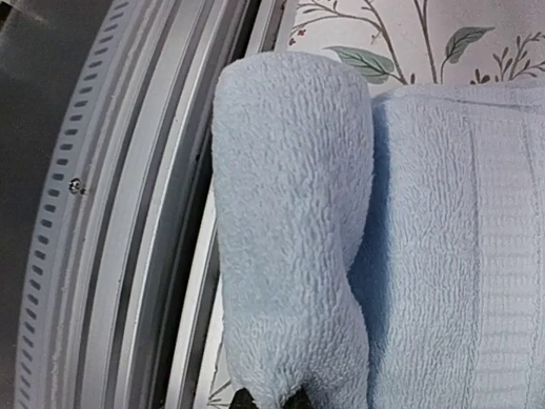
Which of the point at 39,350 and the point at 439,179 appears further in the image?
the point at 39,350

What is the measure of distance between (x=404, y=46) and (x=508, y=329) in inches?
4.61

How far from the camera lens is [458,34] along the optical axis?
0.419 feet

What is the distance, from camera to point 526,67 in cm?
11.3

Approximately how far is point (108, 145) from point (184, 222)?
0.07m

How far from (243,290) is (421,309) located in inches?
2.08

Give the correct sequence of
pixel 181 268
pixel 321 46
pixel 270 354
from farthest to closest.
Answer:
pixel 181 268 > pixel 321 46 > pixel 270 354

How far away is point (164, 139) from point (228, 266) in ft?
0.37

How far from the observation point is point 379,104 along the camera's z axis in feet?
0.38

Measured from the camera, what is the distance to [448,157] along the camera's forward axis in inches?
4.11

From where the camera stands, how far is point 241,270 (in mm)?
93

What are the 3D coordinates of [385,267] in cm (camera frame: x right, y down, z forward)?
(3.4, 1.9, 10.4)

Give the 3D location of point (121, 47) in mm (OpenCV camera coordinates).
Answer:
(-106, -111, 221)

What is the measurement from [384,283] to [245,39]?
155 mm

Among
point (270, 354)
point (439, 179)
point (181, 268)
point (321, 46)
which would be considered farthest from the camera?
point (181, 268)

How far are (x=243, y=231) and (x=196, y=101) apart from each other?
0.11 metres

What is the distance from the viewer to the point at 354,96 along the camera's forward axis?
98 millimetres

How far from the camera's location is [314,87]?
0.310 feet

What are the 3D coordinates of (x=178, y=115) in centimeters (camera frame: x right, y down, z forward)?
(-4.9, -4.7, 18.0)

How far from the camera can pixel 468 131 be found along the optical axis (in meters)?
0.11

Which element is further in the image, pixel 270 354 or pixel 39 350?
pixel 39 350

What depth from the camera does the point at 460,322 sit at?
94mm

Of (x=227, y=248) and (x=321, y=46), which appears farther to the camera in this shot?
(x=321, y=46)
